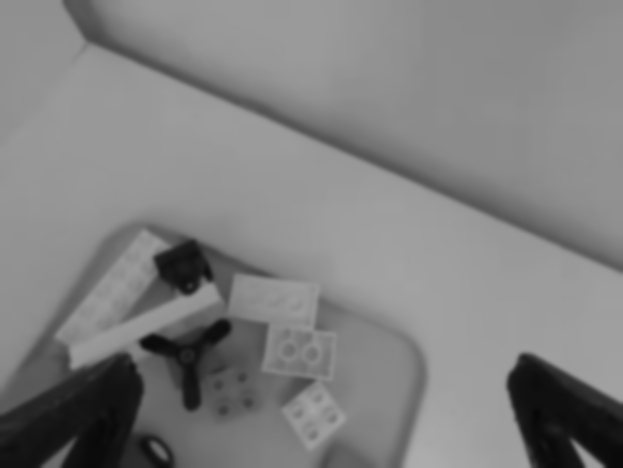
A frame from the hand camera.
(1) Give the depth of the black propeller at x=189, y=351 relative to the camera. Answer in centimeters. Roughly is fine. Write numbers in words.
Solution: Twenty-six centimetres
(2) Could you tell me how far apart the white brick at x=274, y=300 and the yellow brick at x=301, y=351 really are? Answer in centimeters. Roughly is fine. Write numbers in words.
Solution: Four centimetres
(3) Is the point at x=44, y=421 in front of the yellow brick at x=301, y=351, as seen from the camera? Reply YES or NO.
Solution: YES
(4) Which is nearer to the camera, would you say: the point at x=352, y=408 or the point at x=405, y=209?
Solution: The point at x=352, y=408
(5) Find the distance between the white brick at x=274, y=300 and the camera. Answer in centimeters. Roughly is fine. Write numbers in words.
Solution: Twenty-eight centimetres
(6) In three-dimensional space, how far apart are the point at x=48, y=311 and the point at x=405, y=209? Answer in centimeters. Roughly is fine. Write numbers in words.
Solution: Thirty centimetres
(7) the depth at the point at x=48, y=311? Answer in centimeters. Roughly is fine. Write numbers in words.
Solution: Twenty-eight centimetres
